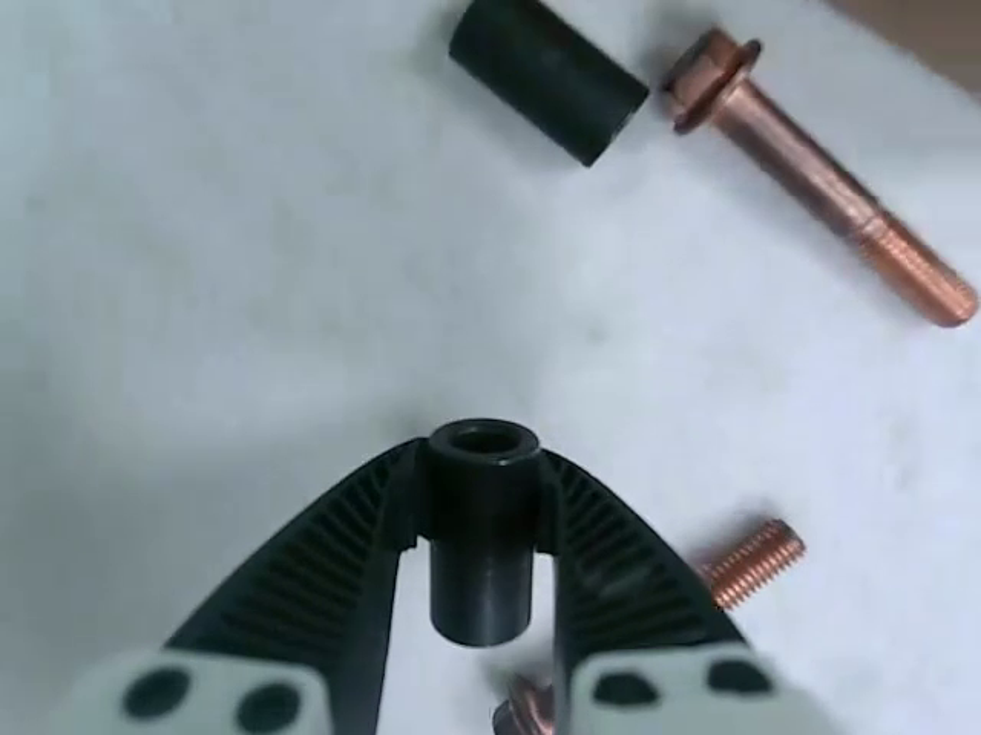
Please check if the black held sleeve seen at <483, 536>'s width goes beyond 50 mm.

No.

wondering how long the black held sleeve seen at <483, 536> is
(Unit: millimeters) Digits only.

42

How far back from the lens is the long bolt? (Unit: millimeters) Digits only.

128

